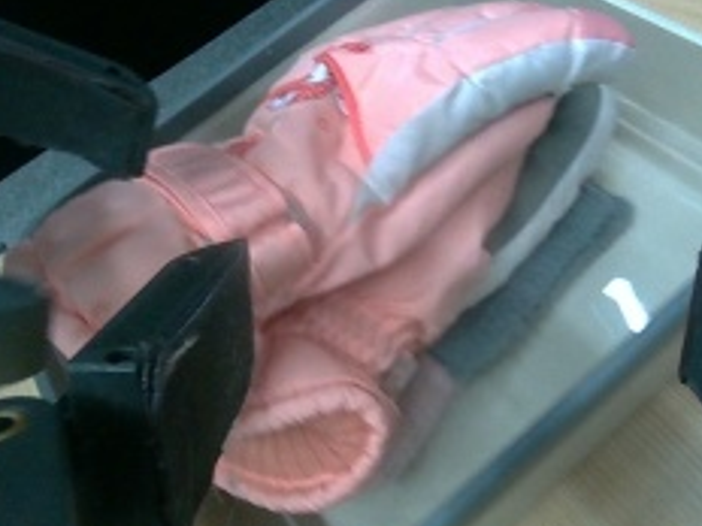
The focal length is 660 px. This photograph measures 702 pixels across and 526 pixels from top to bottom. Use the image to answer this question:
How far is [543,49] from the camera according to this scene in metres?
0.193

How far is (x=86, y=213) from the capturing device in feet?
0.572

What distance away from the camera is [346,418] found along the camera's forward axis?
184 mm

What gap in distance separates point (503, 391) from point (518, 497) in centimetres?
6.1

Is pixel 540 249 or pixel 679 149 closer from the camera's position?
pixel 540 249

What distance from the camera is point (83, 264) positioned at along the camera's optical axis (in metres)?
0.168

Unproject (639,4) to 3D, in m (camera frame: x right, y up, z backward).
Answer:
(0.121, 0.108, -0.264)

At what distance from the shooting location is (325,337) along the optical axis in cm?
20.2

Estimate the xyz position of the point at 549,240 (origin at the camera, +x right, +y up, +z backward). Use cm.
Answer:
(7.8, 0.9, -25.2)

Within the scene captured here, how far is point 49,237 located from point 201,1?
1.238m

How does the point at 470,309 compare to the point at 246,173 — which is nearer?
the point at 246,173

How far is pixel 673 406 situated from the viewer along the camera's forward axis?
0.228 m

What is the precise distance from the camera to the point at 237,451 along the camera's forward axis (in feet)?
0.627

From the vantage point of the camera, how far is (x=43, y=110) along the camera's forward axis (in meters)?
0.148

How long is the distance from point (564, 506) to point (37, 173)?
1331mm

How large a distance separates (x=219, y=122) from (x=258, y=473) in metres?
0.152

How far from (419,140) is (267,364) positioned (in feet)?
0.253

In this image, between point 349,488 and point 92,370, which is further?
point 349,488

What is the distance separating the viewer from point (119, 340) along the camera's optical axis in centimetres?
7.4

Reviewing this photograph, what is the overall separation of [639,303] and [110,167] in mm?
195

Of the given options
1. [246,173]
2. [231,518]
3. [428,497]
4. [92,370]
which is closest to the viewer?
[92,370]

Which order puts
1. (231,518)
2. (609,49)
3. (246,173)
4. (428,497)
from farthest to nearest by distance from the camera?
(231,518)
(428,497)
(609,49)
(246,173)

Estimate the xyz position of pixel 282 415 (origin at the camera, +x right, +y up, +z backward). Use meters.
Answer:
(-0.018, -0.041, -0.180)
